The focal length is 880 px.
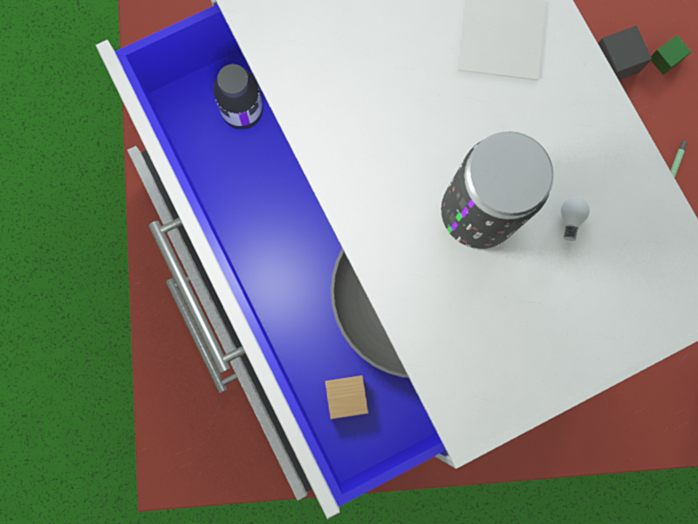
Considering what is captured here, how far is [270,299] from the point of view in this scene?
937 mm

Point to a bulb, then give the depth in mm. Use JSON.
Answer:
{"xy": [574, 216], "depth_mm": 786}

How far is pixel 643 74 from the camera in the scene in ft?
4.293

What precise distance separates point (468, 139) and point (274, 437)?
462 mm

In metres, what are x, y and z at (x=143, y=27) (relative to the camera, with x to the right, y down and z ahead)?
(-0.303, -0.345, 1.301)

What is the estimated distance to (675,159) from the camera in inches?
50.52

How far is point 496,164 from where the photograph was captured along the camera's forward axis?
668mm

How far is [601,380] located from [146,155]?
65.5 cm

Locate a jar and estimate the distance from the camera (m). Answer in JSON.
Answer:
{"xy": [496, 189], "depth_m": 0.665}

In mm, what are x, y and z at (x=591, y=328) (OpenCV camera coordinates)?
(218, 60, 794)

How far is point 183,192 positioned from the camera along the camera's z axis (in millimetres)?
840

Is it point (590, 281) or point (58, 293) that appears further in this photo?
point (58, 293)

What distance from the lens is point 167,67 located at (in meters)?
0.929

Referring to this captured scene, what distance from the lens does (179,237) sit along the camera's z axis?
110.7 cm

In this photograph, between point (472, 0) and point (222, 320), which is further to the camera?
point (222, 320)

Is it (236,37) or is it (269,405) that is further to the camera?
(269,405)

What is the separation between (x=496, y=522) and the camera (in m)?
1.973

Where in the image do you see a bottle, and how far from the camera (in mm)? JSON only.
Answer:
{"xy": [238, 97], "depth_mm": 885}

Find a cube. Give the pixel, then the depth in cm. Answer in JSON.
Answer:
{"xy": [626, 52], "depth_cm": 125.5}

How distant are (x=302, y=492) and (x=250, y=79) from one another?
0.496 meters

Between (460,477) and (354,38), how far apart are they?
65.3 cm
